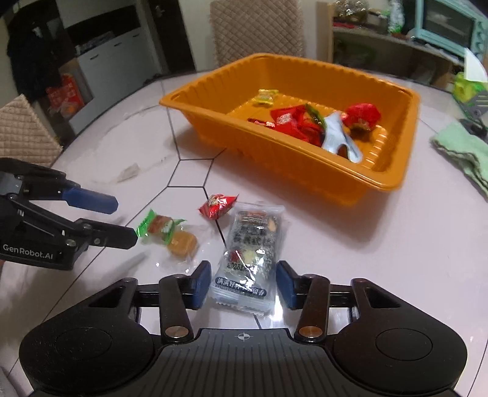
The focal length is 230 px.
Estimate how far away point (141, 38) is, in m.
2.032
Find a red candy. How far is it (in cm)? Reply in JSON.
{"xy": [219, 204], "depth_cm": 19.9}
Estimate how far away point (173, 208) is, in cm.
22.9
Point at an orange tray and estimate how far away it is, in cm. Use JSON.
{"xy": [216, 102], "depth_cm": 30.1}
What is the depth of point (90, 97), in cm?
165.5
